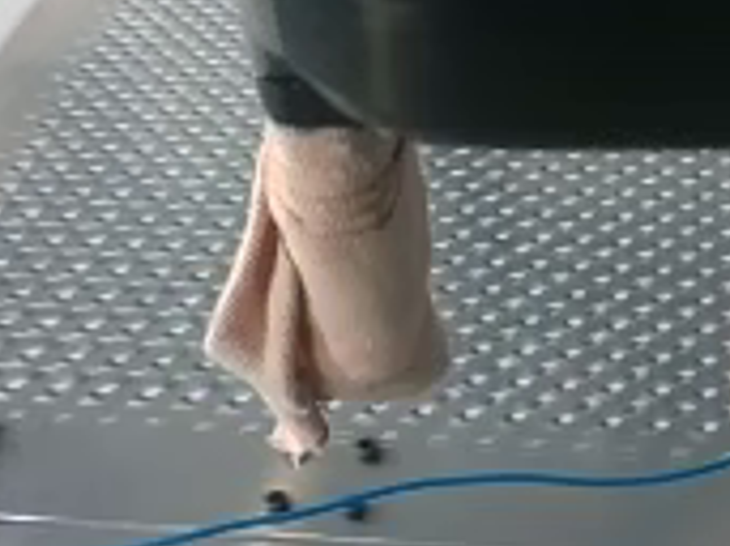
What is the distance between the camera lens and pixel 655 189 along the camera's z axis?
2.135ft

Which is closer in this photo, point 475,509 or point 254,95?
point 475,509

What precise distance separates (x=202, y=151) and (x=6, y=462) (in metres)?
0.224

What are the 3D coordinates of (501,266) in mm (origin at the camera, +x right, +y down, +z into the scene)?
(65, -3, 618)

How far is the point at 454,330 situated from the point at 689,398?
112 mm

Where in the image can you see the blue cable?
(510,484)

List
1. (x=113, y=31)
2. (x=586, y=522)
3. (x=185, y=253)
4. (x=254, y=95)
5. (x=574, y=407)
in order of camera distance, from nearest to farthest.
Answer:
1. (x=586, y=522)
2. (x=574, y=407)
3. (x=185, y=253)
4. (x=254, y=95)
5. (x=113, y=31)

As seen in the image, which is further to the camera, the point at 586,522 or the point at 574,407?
the point at 574,407

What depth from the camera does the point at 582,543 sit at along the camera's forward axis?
0.486m

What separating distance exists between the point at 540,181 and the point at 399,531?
0.234 m

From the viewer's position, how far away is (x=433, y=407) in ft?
1.809

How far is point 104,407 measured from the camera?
57.4cm

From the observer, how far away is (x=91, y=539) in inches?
20.34

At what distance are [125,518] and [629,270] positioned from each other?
9.88 inches

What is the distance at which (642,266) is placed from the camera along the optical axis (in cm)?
60.7

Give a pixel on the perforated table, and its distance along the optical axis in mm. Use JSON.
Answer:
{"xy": [574, 249], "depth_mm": 621}

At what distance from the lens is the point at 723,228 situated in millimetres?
623

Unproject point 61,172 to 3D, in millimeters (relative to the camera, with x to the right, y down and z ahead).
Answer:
(-158, -53, 711)

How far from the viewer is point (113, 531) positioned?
0.519 m
